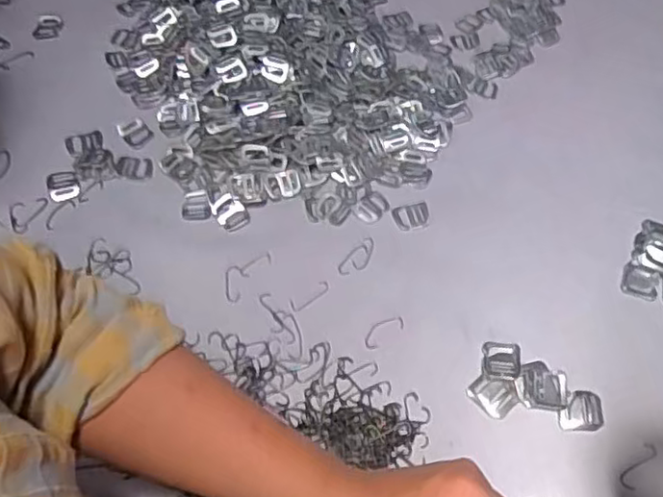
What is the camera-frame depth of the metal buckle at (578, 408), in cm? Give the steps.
Edges: (557, 417), (604, 417)
Actual size across the line of sight ≈ 3.7 cm
Size in the image = 604 - 557 = 47 px
Focal length ≈ 630 px
Distance = focal length × actual size / size in the image = 630 × 3.7 / 47 = 49.6 cm
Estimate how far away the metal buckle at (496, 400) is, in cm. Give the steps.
Edges: (475, 378), (509, 411)
Actual size across the line of sight ≈ 3.8 cm
Size in the image = √((509 - 475)² + (411 - 378)²) = 47 px
Distance = focal length × actual size / size in the image = 630 × 3.8 / 47 = 50.9 cm
